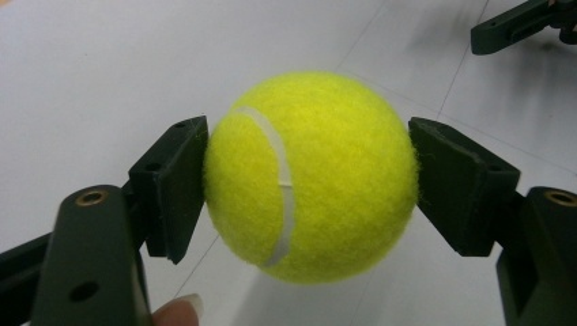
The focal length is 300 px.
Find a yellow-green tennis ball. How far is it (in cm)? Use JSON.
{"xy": [310, 163], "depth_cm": 8.0}
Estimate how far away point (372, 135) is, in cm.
8.5
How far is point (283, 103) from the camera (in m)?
0.087
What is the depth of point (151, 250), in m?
0.082
